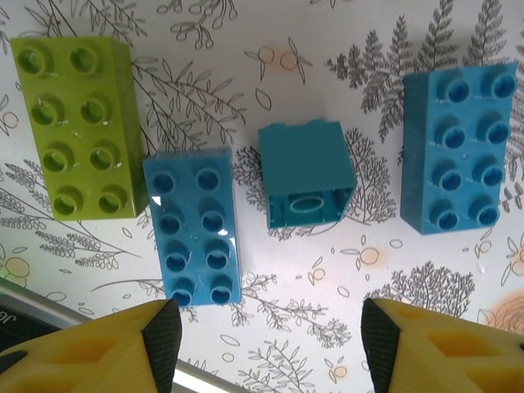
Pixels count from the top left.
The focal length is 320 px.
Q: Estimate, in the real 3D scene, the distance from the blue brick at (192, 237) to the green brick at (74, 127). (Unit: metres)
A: roughly 0.057 meters
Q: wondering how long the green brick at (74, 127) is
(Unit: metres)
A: Looks like 0.062 meters.
